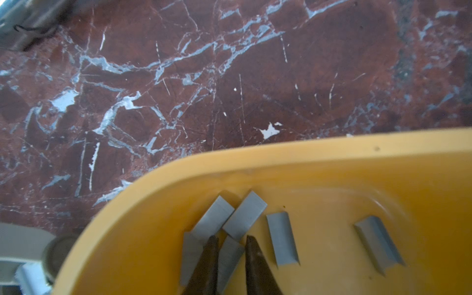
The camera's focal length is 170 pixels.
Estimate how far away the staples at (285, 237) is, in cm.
10.0
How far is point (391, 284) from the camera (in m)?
0.09
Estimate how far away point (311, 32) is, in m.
0.12
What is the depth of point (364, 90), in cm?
11.3
